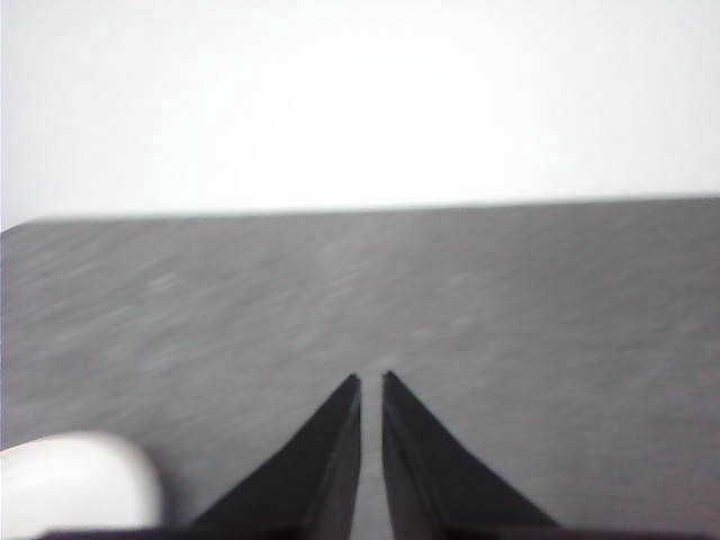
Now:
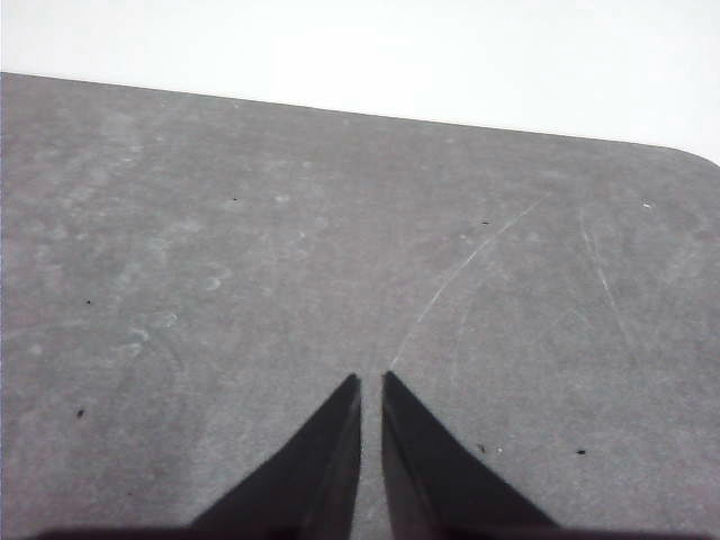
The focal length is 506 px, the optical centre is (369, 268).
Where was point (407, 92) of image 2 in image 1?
[582, 180]
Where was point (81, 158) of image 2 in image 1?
[317, 291]
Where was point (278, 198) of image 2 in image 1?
[471, 317]
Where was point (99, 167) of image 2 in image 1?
[331, 299]
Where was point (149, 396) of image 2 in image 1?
hidden
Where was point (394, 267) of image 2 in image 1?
[585, 390]
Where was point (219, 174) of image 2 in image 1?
[420, 295]
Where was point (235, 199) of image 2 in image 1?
[436, 321]
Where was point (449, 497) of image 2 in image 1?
on the gripper
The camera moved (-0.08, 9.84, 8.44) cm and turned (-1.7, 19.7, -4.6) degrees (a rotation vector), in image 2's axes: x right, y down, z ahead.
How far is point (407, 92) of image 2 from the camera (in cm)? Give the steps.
Same point in image 1: (582, 180)
Lens distortion: small
With the camera's turn undone = (582, 180) rotated by (1.7, -19.7, 4.6) degrees = (404, 181)
Parallax in y = 181 − 92 = 89 px
Pixels from centre = 181 − 268 = -87 px
Depth = (focal length × move down − pixels from centre × move ahead) / parallax = (506 × 9.84 − (-87) × 8.44) / 89 = (4979.04 − (-734.28)) / 89 = 5713.32 / 89 = 64.2 cm
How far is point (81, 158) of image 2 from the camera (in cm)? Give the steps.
Same point in image 1: (317, 291)
Lens distortion: small
With the camera's turn undone = (317, 291) rotated by (1.7, -19.7, 4.6) degrees = (126, 265)
Parallax in y = 265 − 158 = 107 px
Pixels from centre = 265 − 268 = -3 px
Depth = (focal length × move down − pixels from centre × move ahead) / parallax = (506 × 9.84 − (-3) × 8.44) / 107 = (4979.04 − (-25.32)) / 107 = 5004.36 / 107 = 46.8 cm
